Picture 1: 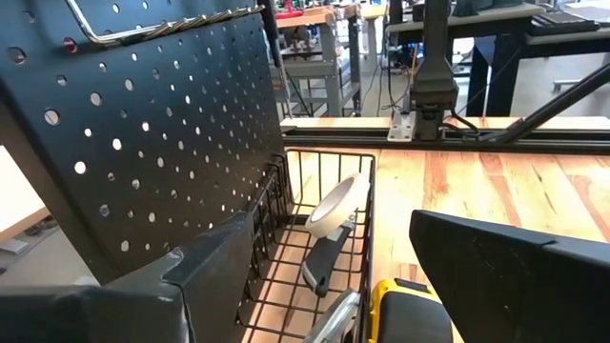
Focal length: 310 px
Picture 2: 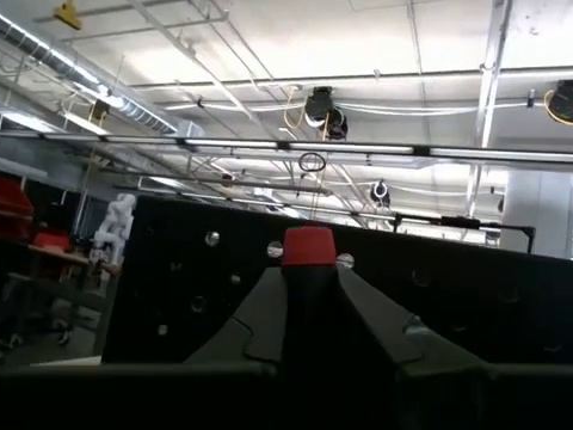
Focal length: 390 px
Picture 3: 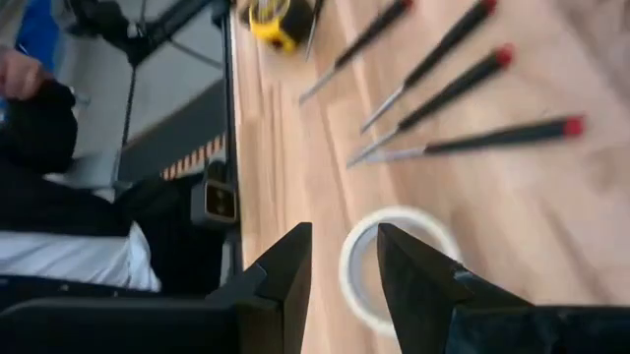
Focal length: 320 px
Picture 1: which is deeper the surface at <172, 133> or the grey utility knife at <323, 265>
The grey utility knife at <323, 265>.

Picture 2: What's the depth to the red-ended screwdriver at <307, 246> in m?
0.104m.

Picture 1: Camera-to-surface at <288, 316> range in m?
0.339m.

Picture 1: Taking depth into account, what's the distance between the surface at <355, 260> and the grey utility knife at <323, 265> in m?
0.059m.

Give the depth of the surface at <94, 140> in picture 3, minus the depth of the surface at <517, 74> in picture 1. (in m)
1.577m.

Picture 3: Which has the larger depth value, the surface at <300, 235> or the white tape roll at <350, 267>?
The white tape roll at <350, 267>.

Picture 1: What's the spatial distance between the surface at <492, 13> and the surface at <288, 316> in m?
1.057m.

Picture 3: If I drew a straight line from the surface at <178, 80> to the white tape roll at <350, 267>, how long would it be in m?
2.271m.

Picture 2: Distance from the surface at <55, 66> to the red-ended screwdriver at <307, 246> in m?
4.142m.

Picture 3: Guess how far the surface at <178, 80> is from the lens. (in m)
2.182m.

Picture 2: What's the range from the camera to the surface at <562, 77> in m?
2.786m.

